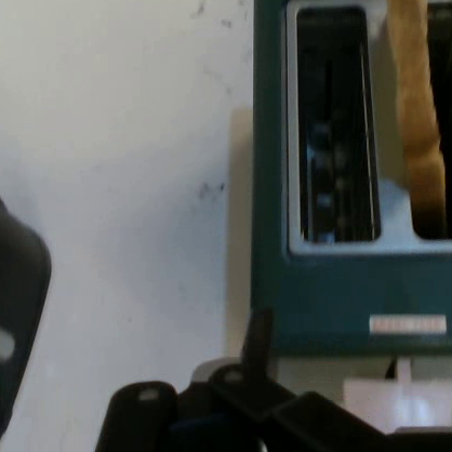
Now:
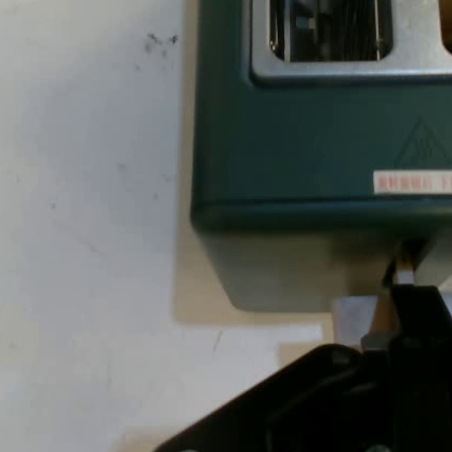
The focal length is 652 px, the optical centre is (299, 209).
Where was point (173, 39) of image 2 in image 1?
[221, 187]
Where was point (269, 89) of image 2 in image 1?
[302, 260]
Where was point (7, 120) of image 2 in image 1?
[93, 252]
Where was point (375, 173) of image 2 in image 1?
[371, 316]
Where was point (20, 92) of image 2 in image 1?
[103, 230]
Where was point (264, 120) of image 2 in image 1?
[299, 281]
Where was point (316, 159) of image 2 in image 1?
[333, 308]
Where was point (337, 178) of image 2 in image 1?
[347, 321]
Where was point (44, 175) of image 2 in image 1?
[122, 296]
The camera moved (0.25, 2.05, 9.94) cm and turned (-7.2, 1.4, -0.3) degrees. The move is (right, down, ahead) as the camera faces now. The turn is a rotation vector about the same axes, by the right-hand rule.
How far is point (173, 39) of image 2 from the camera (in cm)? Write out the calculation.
Match in image 1: (221, 187)
Lens distortion: small
Without the rotation = (221, 187) rotated by (7.2, -1.4, 0.3) degrees = (204, 104)
Parallax in y = 104 - 39 = 65 px
Pixels from centre = 104 - 209 = -105 px
Depth = (focal length * move down - pixels from centre * move ahead) / parallax = (652 * 2.05 - (-105) * 9.94) / 65 = (1336.6 - (-1043.7)) / 65 = 2380.3 / 65 = 36.6 cm
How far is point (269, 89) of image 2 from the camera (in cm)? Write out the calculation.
Match in image 1: (302, 260)
Lens distortion: small
Without the rotation = (302, 260) rotated by (7.2, -1.4, 0.3) degrees = (286, 178)
Parallax in y = 178 - 89 = 89 px
Pixels from centre = 178 - 209 = -31 px
Depth = (focal length * move down - pixels from centre * move ahead) / parallax = (652 * 2.05 - (-31) * 9.94) / 89 = (1336.6 - (-308.14)) / 89 = 1644.74 / 89 = 18.5 cm
